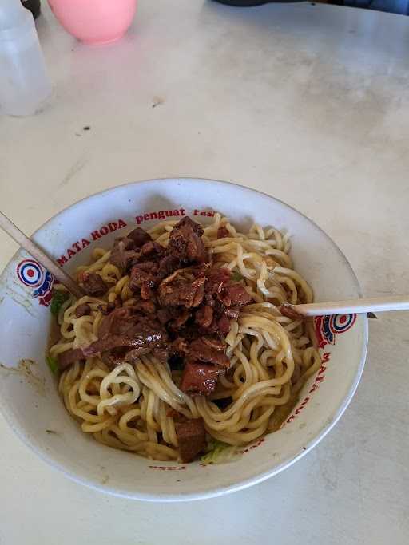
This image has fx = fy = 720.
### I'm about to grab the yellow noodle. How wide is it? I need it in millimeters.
about 137 millimeters

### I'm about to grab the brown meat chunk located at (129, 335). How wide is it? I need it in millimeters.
about 26 millimeters

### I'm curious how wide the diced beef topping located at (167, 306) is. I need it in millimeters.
about 90 millimeters

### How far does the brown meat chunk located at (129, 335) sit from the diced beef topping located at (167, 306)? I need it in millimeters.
about 25 millimeters

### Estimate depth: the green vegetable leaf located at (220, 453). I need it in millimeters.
about 340 millimeters

